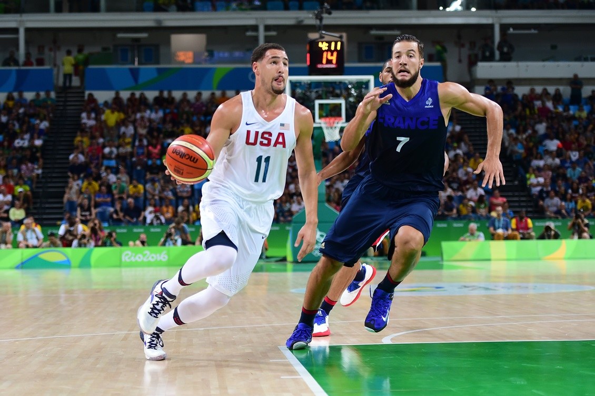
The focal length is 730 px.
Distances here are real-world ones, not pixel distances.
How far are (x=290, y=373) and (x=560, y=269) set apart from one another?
11867mm

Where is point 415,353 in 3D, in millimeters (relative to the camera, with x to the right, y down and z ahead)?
(948, 1245, 5844)

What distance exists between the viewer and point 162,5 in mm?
29719

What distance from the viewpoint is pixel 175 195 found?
22125 millimetres

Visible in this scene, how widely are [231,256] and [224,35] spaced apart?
28.6m

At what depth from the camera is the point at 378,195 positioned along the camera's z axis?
6.18m

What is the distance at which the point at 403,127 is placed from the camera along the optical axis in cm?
601

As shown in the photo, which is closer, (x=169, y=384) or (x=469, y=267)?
(x=169, y=384)

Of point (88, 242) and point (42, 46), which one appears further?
point (42, 46)

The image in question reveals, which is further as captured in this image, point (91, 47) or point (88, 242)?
point (91, 47)

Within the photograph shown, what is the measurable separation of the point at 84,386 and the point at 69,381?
220 mm

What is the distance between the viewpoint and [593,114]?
2823 cm

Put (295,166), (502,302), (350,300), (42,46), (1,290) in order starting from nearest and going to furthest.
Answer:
(350,300), (502,302), (1,290), (295,166), (42,46)

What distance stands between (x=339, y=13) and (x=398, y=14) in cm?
244

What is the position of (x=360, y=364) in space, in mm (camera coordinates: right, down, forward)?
(464, 1231, 5375)

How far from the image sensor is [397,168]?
614cm

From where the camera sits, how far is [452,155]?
2534cm

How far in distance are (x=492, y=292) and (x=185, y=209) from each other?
478 inches

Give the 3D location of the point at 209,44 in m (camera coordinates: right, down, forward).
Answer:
(-3.97, -6.89, 32.78)

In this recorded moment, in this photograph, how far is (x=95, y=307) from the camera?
9578 millimetres

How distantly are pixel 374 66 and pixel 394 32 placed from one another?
3.74 m

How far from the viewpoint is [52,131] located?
89.6 feet

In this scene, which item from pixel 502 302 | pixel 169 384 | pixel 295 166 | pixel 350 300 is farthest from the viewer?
pixel 295 166
